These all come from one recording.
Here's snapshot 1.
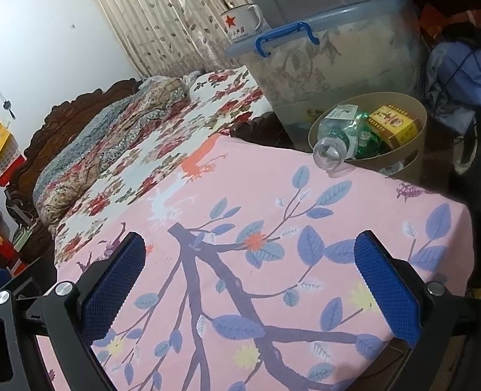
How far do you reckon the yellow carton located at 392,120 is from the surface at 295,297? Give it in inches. 12.2 inches
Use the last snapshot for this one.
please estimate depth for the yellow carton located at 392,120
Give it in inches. 13.5 inches
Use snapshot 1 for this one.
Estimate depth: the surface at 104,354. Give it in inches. 10.3 inches
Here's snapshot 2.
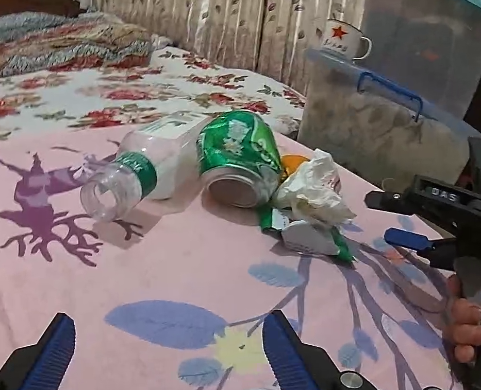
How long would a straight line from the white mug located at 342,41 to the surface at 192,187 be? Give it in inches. 22.3 inches
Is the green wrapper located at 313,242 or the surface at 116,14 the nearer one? the green wrapper located at 313,242
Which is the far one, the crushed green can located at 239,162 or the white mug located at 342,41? the white mug
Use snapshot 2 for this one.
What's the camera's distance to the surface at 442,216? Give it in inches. 9.3 inches
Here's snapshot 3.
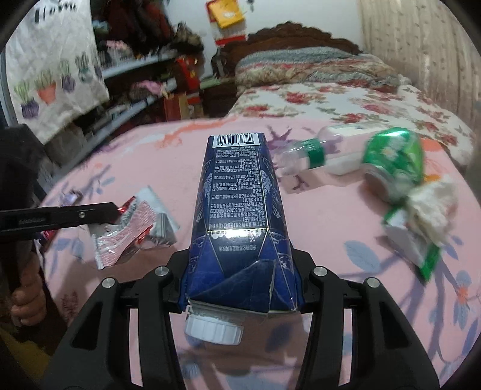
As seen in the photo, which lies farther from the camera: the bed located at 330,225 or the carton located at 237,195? the bed
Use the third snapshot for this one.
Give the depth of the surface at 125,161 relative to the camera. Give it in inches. 15.6 inches
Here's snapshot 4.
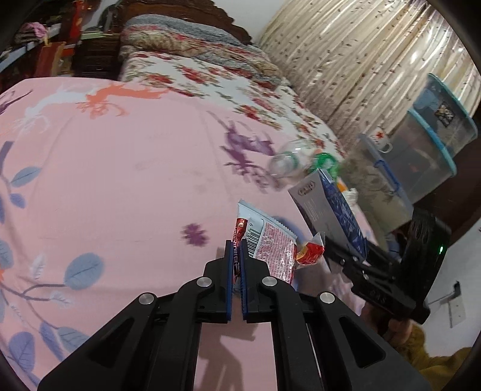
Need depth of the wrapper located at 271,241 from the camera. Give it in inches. 5.8 inches
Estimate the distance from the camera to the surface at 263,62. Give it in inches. 51.1 inches
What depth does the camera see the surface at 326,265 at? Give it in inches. 10.5 inches
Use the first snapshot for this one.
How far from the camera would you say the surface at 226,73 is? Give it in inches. 61.0 inches
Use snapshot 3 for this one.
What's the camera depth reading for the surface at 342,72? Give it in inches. 40.6 inches
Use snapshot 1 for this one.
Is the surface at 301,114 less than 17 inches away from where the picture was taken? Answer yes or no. no
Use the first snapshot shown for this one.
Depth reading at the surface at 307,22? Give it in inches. 15.7 inches
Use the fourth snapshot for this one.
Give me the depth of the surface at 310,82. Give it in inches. 55.5 inches
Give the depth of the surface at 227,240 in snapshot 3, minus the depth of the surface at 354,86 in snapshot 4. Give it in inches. -39.5 inches
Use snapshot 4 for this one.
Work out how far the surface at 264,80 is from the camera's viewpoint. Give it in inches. 51.2 inches
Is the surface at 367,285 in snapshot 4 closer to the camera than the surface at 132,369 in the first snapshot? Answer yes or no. yes
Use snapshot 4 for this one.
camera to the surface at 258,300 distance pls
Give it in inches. 2.8 inches
